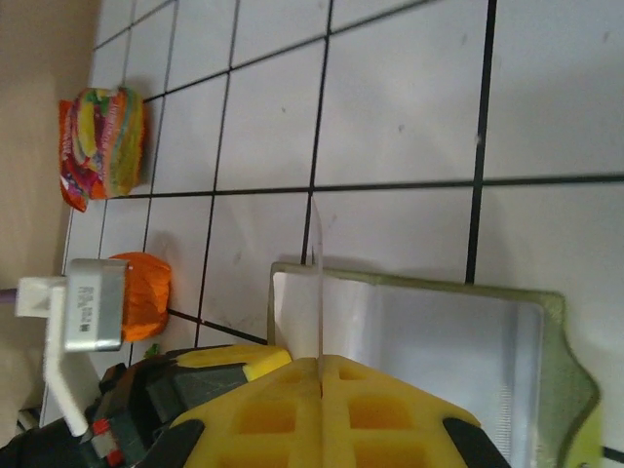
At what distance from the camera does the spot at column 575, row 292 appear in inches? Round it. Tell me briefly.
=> The spot at column 575, row 292 lies at roughly 6 inches from the camera.
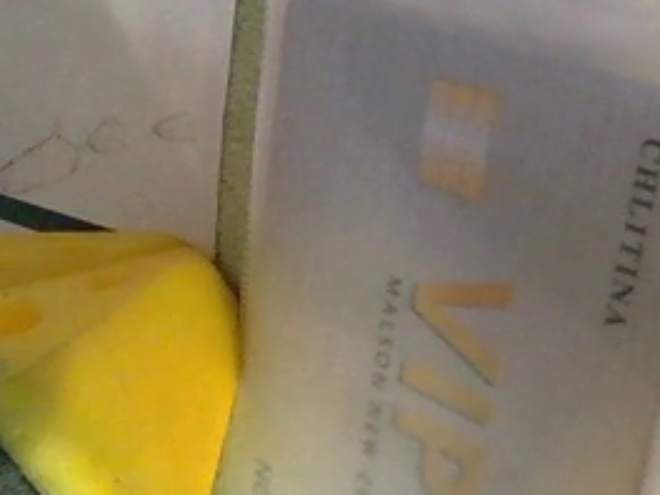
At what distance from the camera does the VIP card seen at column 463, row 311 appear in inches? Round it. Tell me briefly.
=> The VIP card seen at column 463, row 311 lies at roughly 4 inches from the camera.
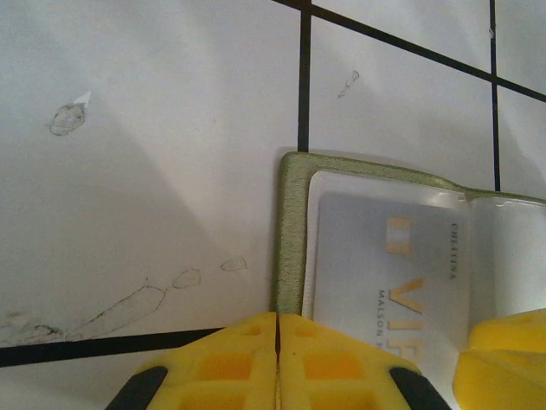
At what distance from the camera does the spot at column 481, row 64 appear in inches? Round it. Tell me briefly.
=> The spot at column 481, row 64 lies at roughly 6 inches from the camera.
